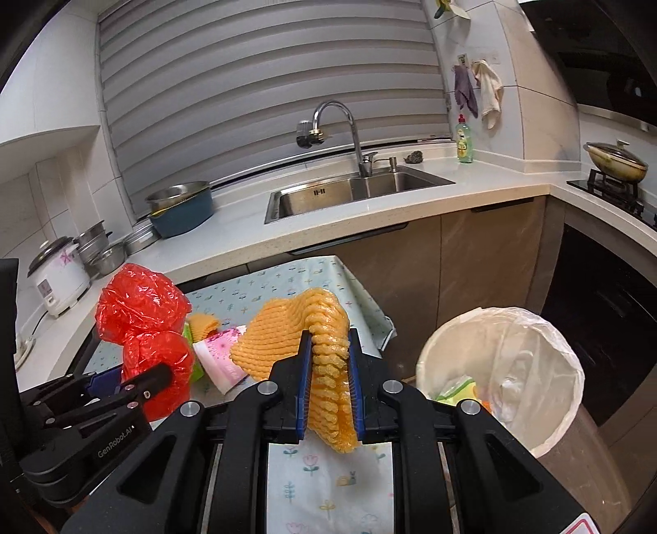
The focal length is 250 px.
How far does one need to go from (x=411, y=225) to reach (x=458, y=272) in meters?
0.249

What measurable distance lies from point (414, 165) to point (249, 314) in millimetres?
918

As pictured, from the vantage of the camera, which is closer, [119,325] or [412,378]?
[119,325]

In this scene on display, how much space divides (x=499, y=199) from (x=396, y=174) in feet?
1.514

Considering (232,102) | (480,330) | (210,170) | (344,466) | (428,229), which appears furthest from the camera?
(210,170)

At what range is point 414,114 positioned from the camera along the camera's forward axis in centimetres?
100.2

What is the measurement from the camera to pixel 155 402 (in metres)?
0.139

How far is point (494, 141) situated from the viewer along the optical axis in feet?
2.634

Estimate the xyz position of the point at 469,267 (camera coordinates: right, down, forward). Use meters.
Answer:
(0.437, -0.028, 0.715)

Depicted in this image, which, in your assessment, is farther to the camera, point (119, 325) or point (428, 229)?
point (428, 229)

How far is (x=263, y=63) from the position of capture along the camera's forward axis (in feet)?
2.530

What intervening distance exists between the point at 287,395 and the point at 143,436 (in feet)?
0.277

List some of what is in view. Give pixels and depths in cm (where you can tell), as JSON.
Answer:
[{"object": "orange foam net", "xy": [329, 342]}, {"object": "pan", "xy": [616, 164]}, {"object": "sink", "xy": [352, 189], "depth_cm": 100.6}, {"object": "white-lined trash bin", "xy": [500, 369], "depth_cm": 36.4}, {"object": "white counter", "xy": [410, 201], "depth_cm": 57.9}, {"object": "pink paper cup", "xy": [219, 357], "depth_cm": 30.2}]

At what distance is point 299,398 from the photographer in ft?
0.244

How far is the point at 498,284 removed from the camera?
78.6cm

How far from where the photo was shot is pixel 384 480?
175 mm

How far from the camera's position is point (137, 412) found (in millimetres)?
81

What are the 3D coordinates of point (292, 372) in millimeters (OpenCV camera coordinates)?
(-13, 35, 88)
